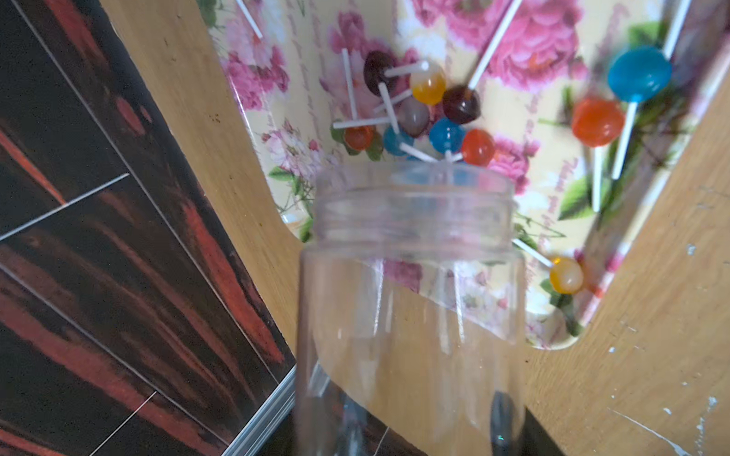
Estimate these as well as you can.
<question>What's the depth to the tray seen at <557, 343>? Give it in inches.</question>
<answer>5.8 inches</answer>
<question>How far does the camera sit from pixel <182, 110>? Give it in inches.</question>
<answer>10.4 inches</answer>
<question>How far away from the viewer does pixel <542, 219> sit? Give it in inches.</question>
<answer>5.0 inches</answer>
<question>Pixel <512, 157> is how far from the camera? Give it in inches.</question>
<answer>4.8 inches</answer>
<question>Determine the distance from pixel <110, 111> to the tray seen at <557, 343>. Give it in inches.</question>
<answer>14.6 inches</answer>
<question>Judge whether pixel <110, 111> lies more than 25 inches away from the camera.</question>
<answer>No</answer>
<question>Which is farther away in this picture, pixel <389, 117> or pixel <657, 155>?</question>
<answer>Pixel <389, 117></answer>
<question>What depth would a depth sensor at the camera report for pixel <727, 30>? Give it in inches.</question>
<answer>2.6 inches</answer>
